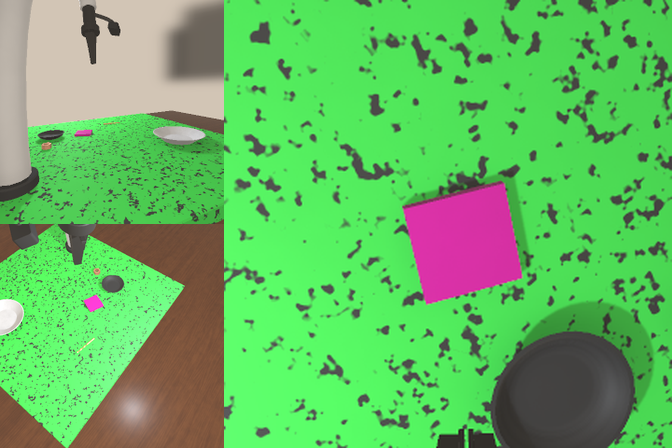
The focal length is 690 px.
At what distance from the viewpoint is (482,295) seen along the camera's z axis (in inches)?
16.33

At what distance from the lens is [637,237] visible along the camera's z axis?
425mm

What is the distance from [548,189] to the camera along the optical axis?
406 millimetres

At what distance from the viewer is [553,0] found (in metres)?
0.378

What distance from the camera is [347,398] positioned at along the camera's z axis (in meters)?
0.415

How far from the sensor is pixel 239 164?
36.8cm
